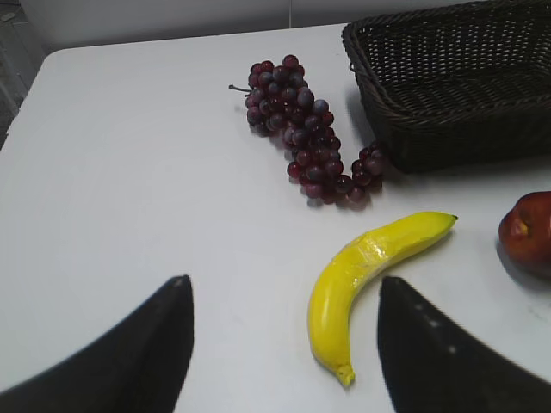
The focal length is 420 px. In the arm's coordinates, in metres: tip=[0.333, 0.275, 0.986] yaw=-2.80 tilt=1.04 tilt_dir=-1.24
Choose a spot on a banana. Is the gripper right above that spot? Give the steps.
Banana: at (365, 275)
Where the gripper would land: below the picture
Error right in the picture ≈ 0.079 m
Error up in the picture ≈ 0.127 m
Picture right, in the arm's axes = (cos(yaw), sin(yaw)) = (cos(-2.80), sin(-2.80)) = (-0.942, -0.335)
Picture up, in the arm's axes = (-sin(yaw), cos(yaw)) = (0.335, -0.942)
Move = error right · picture right + error up · picture up = 0.079 · (-0.942, -0.335) + 0.127 · (0.335, -0.942) = (-0.032, -0.146) m
Target = tip + move = (0.333, 0.275) + (-0.032, -0.146) = (0.301, 0.129) m
Length of the move = √((-0.032)² + (-0.146)²) = 0.149 m
Lined up (within 0.02 m)? 0.149 ≥ 0.02, so no
